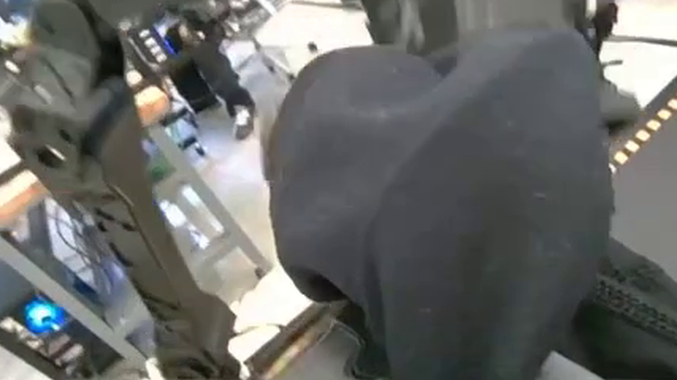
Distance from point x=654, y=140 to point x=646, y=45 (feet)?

2.0

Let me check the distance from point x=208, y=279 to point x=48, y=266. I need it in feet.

2.1

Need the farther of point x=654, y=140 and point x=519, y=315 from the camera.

point x=654, y=140

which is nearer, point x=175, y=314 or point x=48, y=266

point x=175, y=314

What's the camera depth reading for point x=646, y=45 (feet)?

6.9

